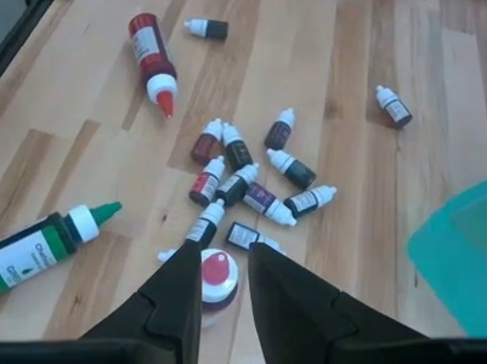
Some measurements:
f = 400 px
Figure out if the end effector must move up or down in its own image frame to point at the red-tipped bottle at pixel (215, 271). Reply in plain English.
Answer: Looks like down.
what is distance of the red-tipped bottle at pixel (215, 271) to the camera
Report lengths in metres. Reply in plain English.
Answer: It's about 0.209 meters away.
